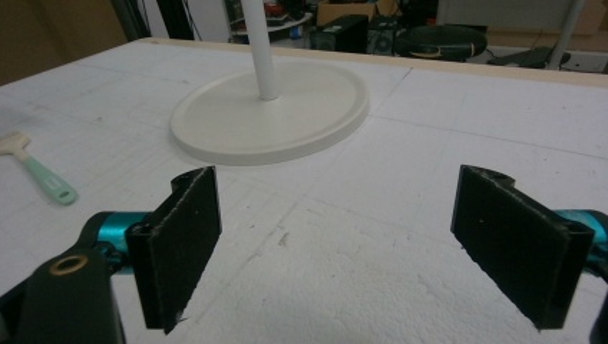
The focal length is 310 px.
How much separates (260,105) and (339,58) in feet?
0.63

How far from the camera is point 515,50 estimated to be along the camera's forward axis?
1.98m

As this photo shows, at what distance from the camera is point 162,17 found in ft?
4.43

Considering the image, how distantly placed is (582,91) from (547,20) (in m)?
1.60

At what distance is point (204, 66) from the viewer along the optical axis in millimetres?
482

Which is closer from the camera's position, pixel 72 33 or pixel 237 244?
pixel 237 244

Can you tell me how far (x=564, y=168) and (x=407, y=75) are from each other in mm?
199

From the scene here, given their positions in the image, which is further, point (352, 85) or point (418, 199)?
point (352, 85)

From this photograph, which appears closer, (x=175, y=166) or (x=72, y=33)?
(x=175, y=166)

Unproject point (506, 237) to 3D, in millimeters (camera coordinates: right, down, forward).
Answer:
(51, 16, 77)

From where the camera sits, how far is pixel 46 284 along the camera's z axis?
0.05 m

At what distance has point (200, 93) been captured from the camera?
36.6 cm

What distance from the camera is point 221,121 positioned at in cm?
30.4

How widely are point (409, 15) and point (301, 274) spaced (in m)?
2.50

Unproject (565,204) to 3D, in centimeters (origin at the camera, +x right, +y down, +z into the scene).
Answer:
(15.9, 2.0, 18.8)

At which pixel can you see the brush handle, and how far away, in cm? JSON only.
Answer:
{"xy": [39, 175], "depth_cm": 28.2}

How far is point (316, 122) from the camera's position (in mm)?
278

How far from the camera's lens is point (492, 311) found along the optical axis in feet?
0.47
